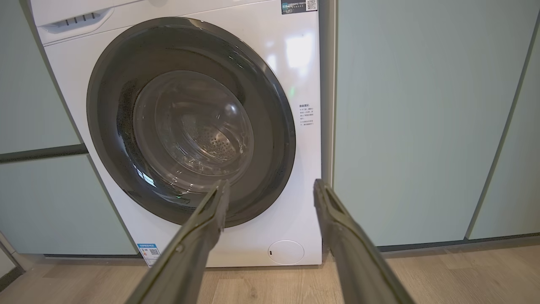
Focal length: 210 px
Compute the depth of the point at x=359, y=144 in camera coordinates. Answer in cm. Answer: 51.0 centimetres
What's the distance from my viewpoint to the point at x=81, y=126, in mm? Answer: 510 millimetres
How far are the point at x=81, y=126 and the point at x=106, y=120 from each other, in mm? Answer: 96 millimetres
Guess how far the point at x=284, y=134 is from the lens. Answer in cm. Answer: 45.2 centimetres
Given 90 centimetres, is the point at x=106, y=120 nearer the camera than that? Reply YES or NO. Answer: YES
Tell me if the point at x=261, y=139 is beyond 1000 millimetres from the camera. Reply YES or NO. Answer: NO
